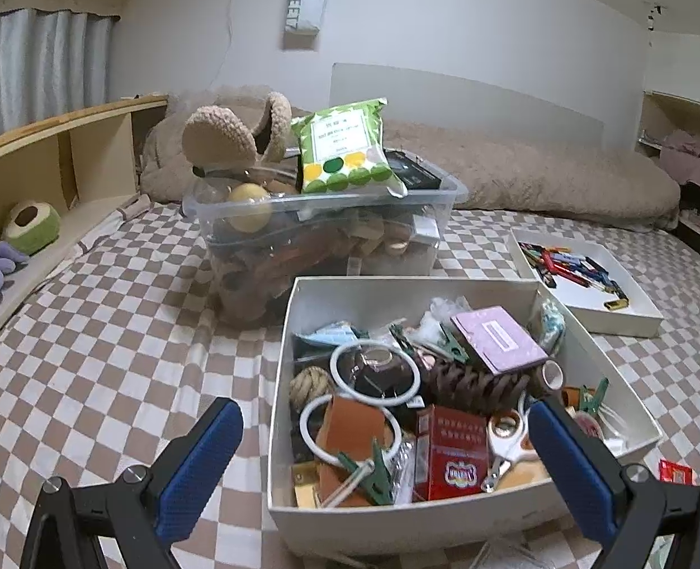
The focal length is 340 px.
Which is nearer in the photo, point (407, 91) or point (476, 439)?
point (476, 439)

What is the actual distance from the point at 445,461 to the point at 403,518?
2.38 inches

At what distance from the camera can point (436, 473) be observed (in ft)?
0.667

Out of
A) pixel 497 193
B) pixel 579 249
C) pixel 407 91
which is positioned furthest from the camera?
pixel 407 91

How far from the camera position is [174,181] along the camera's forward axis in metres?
0.816

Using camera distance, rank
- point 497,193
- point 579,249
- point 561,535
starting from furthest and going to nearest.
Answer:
point 497,193, point 579,249, point 561,535

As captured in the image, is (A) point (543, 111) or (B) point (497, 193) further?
(A) point (543, 111)

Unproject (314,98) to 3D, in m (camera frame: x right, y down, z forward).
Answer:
(-0.134, -0.643, 1.059)

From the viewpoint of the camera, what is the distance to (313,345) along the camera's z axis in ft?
1.087

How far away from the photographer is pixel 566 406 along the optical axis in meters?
0.258

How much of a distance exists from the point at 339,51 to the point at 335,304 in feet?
3.290

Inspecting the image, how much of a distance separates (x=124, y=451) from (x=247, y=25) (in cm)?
123.3

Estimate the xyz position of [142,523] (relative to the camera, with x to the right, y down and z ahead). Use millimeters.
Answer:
(-46, 49, 49)

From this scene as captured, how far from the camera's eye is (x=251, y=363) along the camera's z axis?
1.361 ft

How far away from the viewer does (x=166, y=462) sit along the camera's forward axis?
0.072m

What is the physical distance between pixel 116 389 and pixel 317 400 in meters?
0.270

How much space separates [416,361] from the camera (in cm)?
31.9

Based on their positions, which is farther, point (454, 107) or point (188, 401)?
point (454, 107)

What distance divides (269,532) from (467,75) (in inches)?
52.64

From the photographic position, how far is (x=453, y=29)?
92.4cm

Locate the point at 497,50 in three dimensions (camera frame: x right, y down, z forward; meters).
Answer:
(0.511, -0.874, 0.958)

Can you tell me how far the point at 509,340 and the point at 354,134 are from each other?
29.8 cm

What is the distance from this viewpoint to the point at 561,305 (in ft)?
1.126
